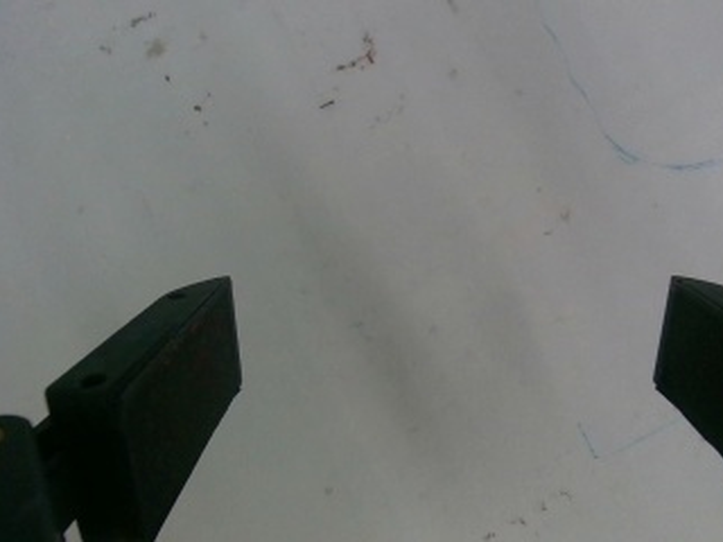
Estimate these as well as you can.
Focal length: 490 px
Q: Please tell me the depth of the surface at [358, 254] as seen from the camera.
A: 16 centimeters.
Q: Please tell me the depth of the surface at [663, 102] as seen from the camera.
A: 15 centimeters.
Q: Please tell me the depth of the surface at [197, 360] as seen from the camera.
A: 8 centimeters.
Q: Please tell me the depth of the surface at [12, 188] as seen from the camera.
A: 17 centimeters.
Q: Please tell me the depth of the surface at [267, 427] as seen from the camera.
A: 17 centimeters.
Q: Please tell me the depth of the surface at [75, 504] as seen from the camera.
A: 6 centimeters.
